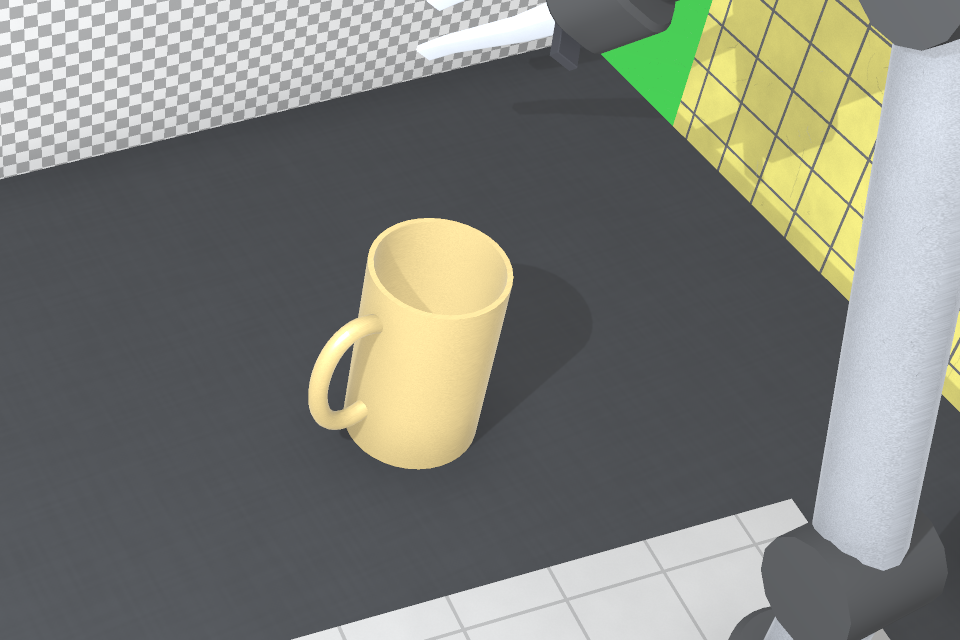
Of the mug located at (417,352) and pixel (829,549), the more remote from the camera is the mug located at (417,352).
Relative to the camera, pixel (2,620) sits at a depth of 29.9 inches.
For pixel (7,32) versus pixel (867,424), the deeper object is pixel (7,32).
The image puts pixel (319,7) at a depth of 40.2 inches.
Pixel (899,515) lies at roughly 26.8 inches from the camera.
